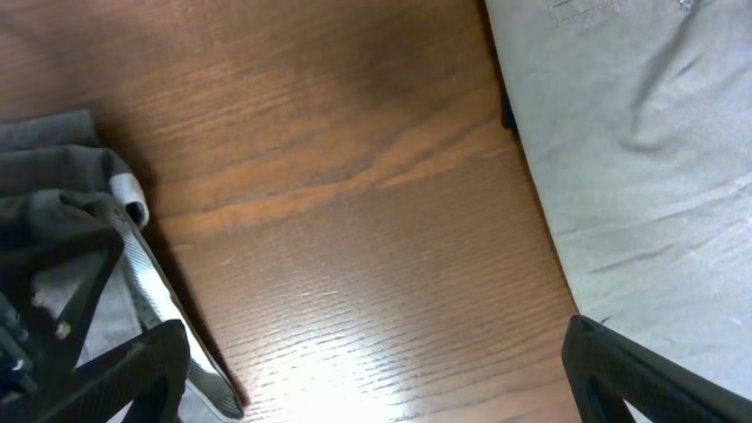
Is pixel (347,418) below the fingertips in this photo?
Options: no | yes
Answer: yes
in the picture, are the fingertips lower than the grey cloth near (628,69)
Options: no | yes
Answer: yes
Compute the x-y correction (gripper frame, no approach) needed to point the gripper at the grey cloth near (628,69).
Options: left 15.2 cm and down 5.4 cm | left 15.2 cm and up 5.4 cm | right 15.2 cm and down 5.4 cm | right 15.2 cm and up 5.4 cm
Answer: right 15.2 cm and up 5.4 cm
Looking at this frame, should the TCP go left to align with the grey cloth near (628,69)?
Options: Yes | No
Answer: No
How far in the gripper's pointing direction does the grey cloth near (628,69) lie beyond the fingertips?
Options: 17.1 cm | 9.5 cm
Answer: 17.1 cm
